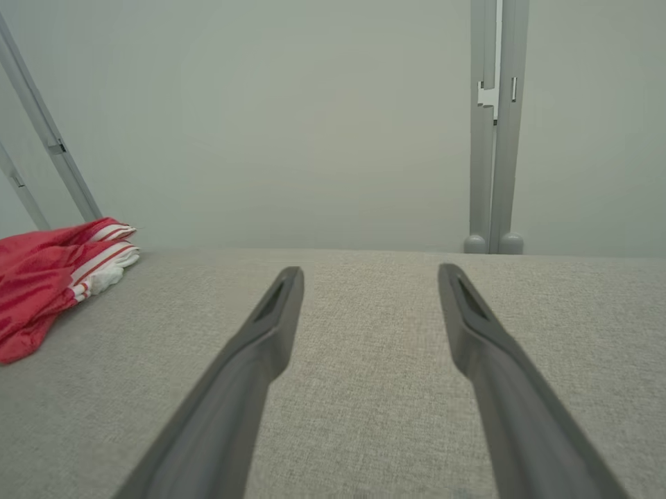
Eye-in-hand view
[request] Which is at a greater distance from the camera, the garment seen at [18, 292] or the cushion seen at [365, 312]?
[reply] The garment, it's more distant.
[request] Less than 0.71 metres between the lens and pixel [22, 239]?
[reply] Yep
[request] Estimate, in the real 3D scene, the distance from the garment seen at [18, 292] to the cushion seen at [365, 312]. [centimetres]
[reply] Looks like 32.3 centimetres.
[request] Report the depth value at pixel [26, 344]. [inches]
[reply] I'd say 12.2 inches.
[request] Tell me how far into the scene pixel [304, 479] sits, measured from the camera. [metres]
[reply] Looks like 0.172 metres.
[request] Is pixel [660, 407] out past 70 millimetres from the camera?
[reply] Yep
